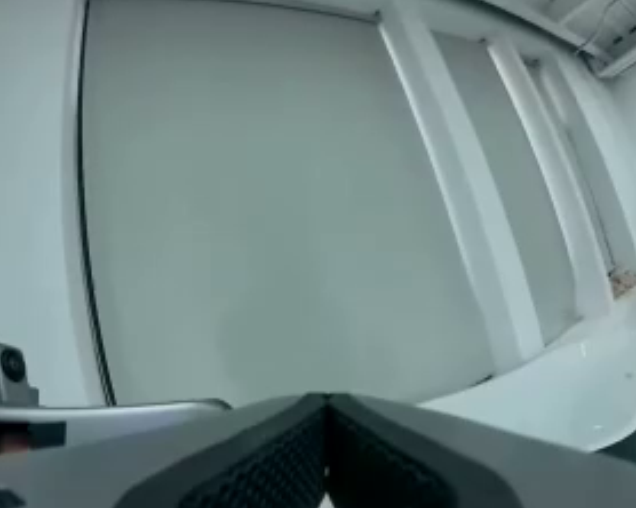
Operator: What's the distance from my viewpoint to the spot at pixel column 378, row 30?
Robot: 178.9 centimetres
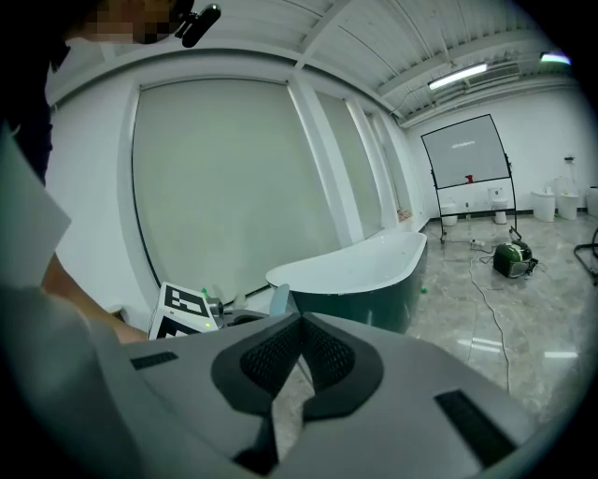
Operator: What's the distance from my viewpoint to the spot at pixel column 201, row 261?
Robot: 85.5 centimetres
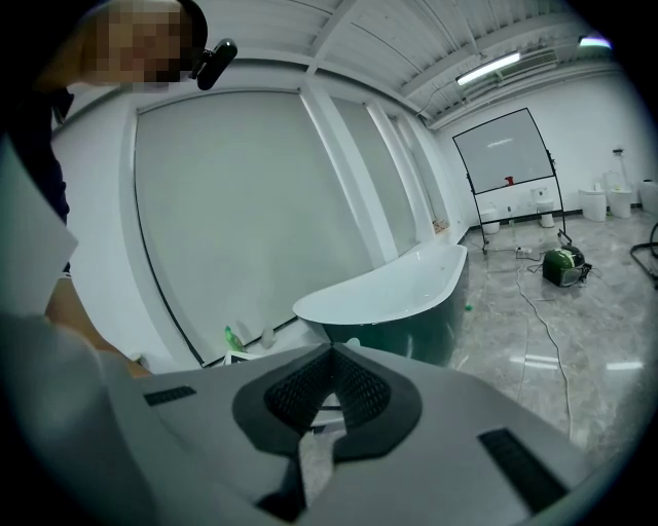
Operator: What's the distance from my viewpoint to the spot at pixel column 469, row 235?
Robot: 269.7 centimetres
